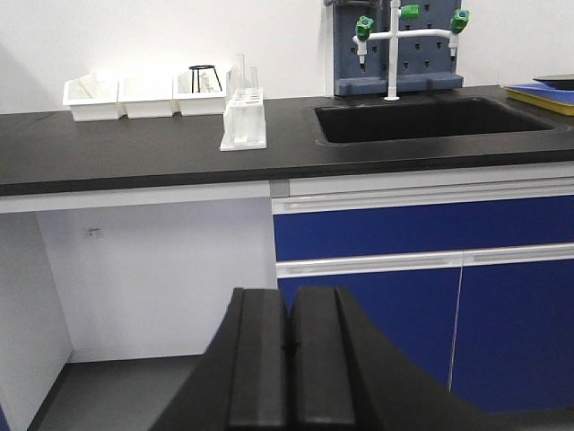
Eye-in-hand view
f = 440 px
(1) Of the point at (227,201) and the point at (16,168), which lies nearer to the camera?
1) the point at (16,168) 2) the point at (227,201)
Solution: 1
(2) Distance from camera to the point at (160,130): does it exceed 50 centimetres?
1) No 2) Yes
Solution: 2
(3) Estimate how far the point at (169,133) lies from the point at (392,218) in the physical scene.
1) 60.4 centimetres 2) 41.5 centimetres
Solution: 1
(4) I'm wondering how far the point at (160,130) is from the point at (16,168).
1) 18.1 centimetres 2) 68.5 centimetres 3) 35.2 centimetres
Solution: 3
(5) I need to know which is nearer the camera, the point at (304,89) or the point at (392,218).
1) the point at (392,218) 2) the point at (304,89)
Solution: 1
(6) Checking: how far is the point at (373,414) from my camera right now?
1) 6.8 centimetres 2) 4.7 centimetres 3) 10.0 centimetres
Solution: 1
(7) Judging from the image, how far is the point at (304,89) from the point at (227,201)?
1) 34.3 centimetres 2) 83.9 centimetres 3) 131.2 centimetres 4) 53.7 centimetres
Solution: 4
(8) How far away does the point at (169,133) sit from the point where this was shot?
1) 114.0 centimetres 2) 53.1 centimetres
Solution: 1
